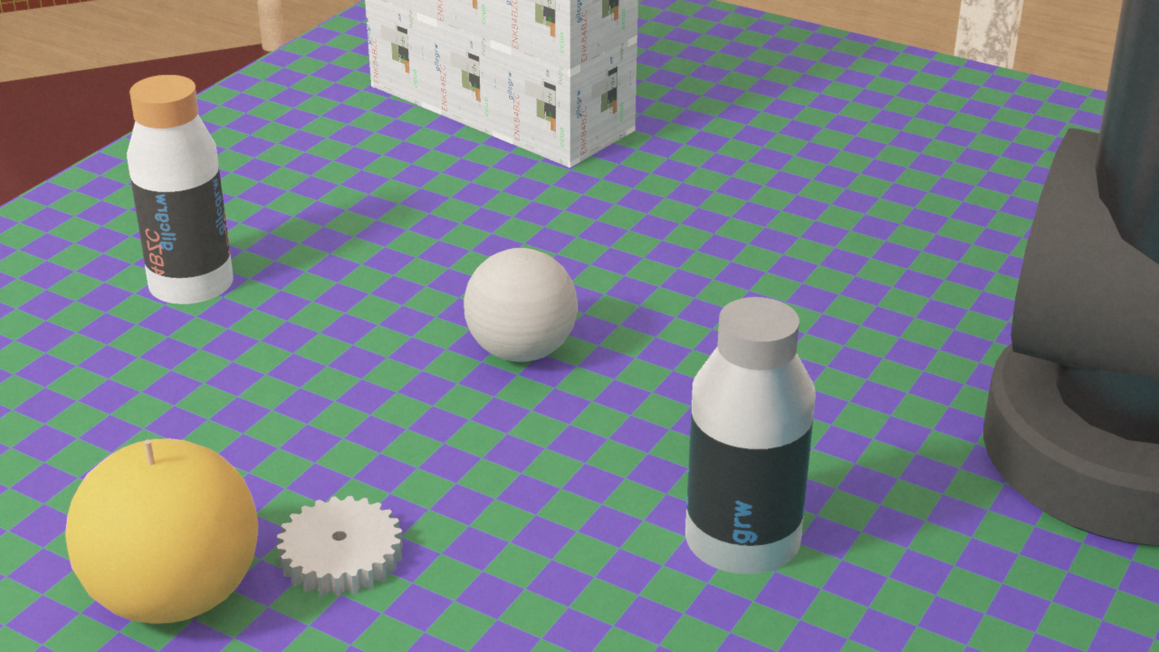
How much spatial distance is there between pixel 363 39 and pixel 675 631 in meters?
0.566

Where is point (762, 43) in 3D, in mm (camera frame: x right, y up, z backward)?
(118, 181, -1097)

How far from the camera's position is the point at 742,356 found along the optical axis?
0.636 metres

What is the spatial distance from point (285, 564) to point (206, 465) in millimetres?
60

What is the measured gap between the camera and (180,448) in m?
0.646

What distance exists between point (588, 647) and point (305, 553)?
4.72 inches

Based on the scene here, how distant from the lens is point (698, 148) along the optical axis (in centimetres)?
98.0

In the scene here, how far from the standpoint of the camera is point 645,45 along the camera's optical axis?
3.589 feet

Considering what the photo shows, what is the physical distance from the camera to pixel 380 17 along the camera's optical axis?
1009mm

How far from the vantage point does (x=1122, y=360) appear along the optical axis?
26.52 inches

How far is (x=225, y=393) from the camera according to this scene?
78.2 cm

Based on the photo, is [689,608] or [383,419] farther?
[383,419]

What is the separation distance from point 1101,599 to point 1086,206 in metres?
0.155

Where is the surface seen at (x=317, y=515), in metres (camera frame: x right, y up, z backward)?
(-0.107, -0.077, -0.697)

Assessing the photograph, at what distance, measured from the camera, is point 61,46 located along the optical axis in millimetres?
3181

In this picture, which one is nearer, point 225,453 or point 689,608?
point 689,608

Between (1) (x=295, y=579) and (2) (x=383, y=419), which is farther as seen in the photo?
(2) (x=383, y=419)
